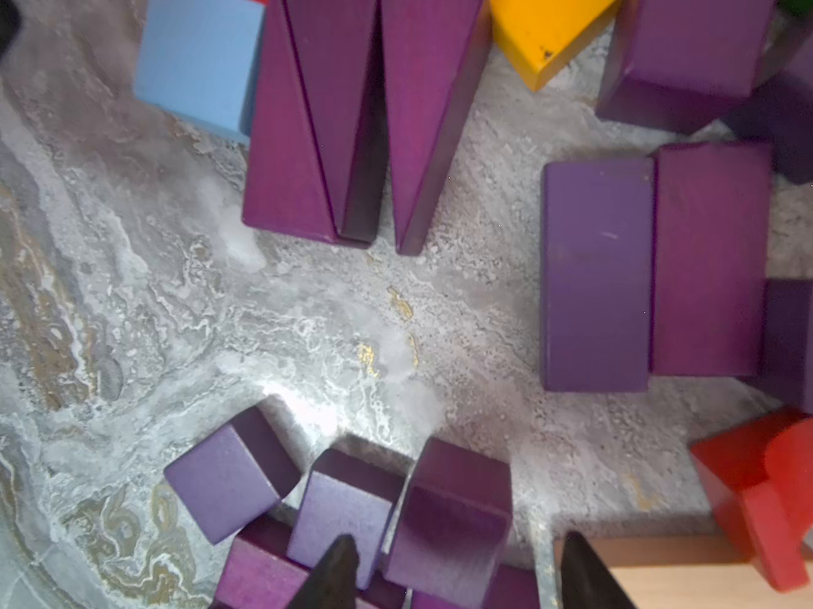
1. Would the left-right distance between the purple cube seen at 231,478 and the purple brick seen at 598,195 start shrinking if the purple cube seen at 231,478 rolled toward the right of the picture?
yes
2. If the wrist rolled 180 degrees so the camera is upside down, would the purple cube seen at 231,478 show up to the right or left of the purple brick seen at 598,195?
right
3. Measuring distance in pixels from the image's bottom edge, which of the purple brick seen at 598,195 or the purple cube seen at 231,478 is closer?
the purple cube
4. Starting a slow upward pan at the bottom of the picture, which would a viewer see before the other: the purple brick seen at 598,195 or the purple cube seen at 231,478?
the purple cube
